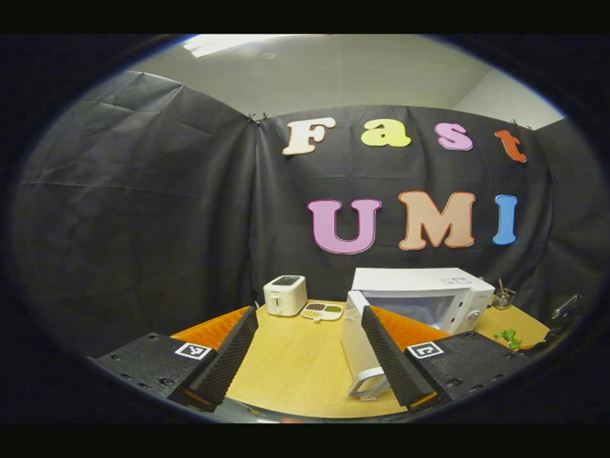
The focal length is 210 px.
1. distance camera the spot at pixel (170, 193)
I need it in millimeters. Tell me briefly.
Along the camera's viewing axis, the spot at pixel (170, 193) is 612 millimetres out.
2. How far does the camera sit from the spot at pixel (319, 301), in millimeters? Tell me briefly.
The spot at pixel (319, 301) lies at roughly 888 millimetres from the camera.
3. In the actual world, the spot at pixel (170, 193) is how far from the spot at pixel (319, 301), in millimeters? Tell me briefly.
distance from the spot at pixel (170, 193) to the spot at pixel (319, 301) is roughly 819 millimetres
4. Can you tell how far the spot at pixel (180, 342) is from the camera, in millimeters? Tell me briefly.
Looking through the camera, the spot at pixel (180, 342) is about 70 millimetres away.
